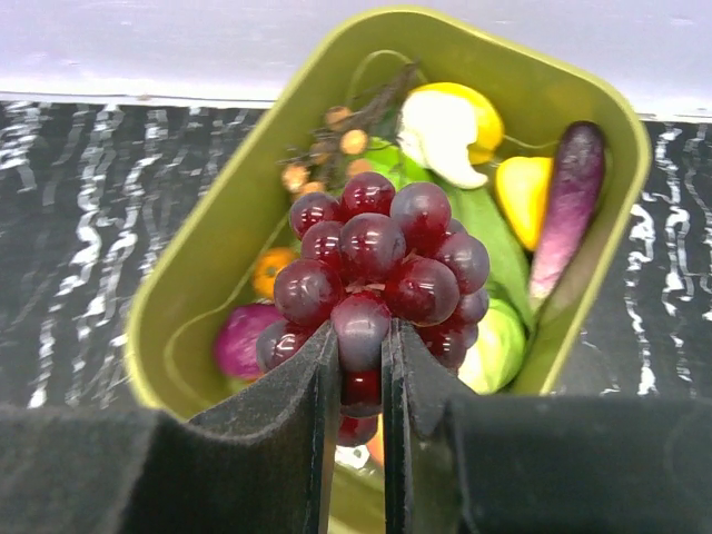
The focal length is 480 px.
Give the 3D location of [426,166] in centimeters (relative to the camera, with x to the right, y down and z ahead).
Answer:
(6.6, -9.2, 44.1)

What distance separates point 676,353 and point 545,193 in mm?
214

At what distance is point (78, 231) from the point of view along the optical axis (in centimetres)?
55.9

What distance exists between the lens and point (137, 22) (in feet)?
1.692

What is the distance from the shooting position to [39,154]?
59.8cm

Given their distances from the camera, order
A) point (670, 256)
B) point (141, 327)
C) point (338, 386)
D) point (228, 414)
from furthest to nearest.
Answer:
point (670, 256) → point (141, 327) → point (338, 386) → point (228, 414)

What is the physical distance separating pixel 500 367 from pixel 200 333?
24.7cm

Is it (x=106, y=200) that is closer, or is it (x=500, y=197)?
(x=500, y=197)

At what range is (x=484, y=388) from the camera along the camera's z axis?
355mm

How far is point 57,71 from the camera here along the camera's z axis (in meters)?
0.606

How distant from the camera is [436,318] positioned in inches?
5.78

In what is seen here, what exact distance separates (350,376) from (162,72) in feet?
1.874

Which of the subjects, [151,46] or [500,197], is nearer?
[500,197]

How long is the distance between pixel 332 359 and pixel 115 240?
1.684 feet

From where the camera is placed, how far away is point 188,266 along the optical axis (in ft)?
1.226

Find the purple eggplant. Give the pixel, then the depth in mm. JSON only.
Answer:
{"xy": [569, 200], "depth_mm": 383}

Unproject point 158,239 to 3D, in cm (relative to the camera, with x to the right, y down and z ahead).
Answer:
(-21.6, -3.0, 54.7)

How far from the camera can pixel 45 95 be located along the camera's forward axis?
0.625m
